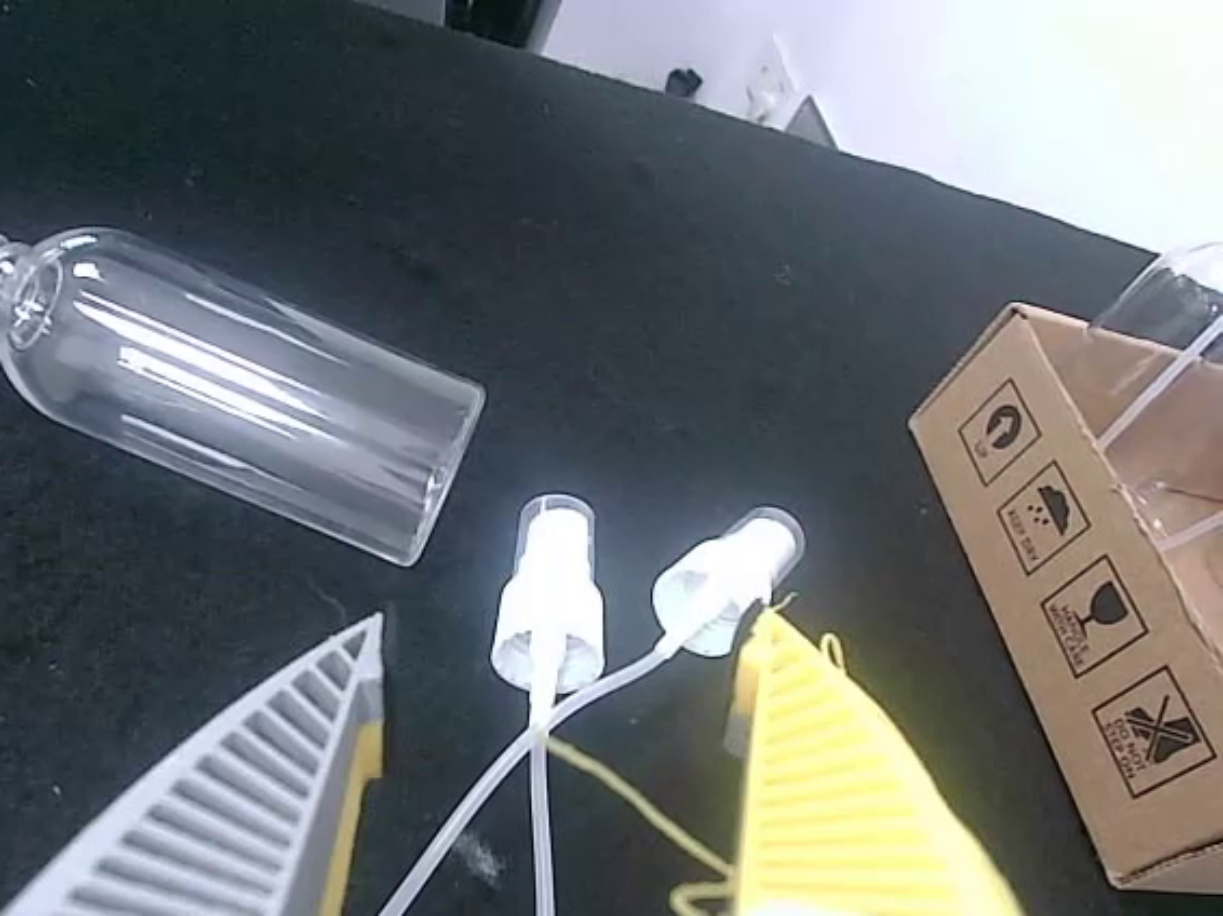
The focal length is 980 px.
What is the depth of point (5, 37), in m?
0.31
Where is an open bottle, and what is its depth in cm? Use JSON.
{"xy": [230, 392], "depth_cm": 20.5}
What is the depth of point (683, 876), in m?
0.20
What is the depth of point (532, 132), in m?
0.37
